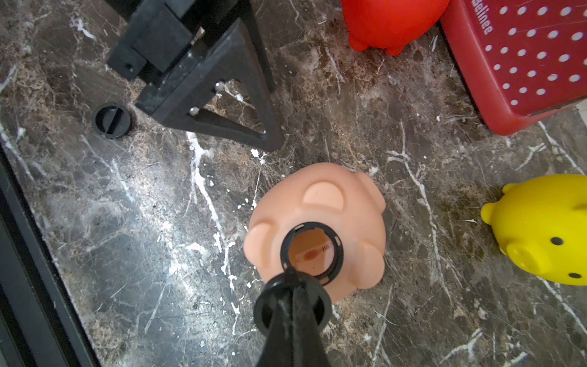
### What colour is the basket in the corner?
Red with white dots

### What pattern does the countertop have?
Marble-like, with pale veins

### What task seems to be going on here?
A gripper seems to be working at the open hole in a piggy bank's underside, with a plug lying nearby.

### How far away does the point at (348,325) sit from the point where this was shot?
Somewhere near 9.3 inches.

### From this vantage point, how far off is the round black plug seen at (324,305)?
Estimated at 3.6 inches.

